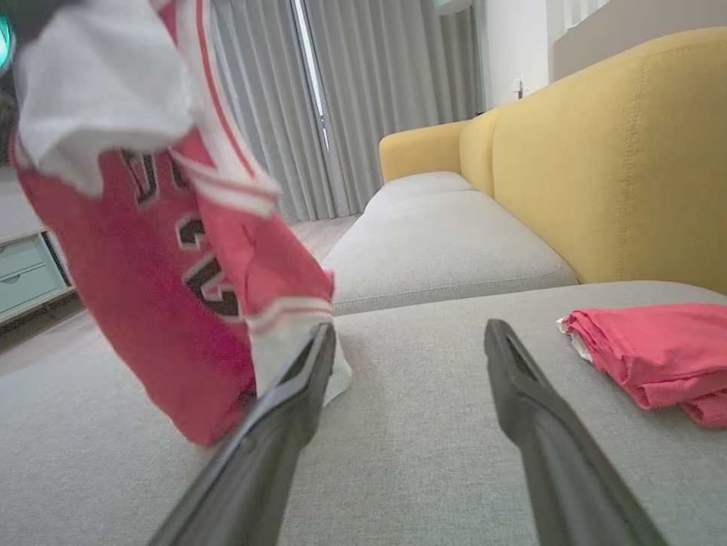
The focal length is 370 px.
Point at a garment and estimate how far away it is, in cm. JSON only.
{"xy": [207, 289], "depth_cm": 26.2}
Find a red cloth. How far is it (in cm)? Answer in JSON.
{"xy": [695, 355], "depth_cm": 24.3}
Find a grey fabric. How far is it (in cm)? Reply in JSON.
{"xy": [439, 247], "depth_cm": 78.8}
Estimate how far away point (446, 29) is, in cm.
319.1
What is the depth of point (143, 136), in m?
0.190
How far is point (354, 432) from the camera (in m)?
0.282
